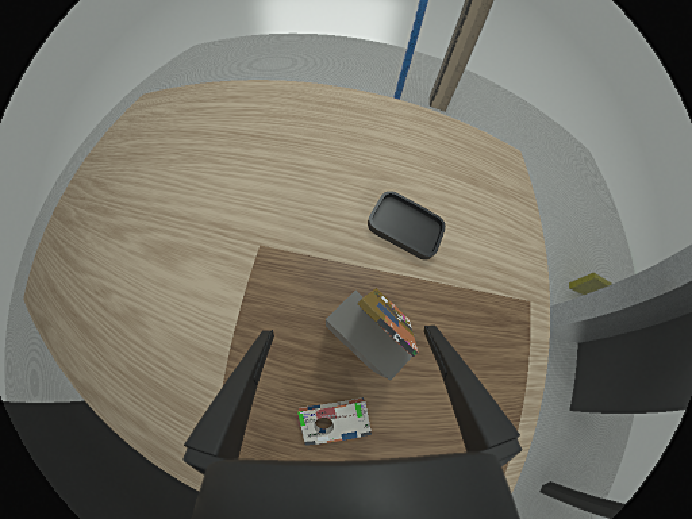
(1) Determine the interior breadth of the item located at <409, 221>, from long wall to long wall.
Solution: 5.6 centimeters
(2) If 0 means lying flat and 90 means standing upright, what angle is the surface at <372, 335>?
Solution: 0°
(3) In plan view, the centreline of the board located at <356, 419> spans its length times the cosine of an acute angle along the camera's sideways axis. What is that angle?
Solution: 10°
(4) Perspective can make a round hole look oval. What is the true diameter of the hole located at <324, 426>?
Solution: 1.9 centimeters
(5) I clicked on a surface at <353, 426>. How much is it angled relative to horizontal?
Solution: 0°
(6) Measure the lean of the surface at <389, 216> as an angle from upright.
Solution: 90°
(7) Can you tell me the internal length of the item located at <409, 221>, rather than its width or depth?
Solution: 8.4 centimeters
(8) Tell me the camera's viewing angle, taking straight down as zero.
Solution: 21°
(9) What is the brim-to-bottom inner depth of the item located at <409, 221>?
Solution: 0.8 centimeters
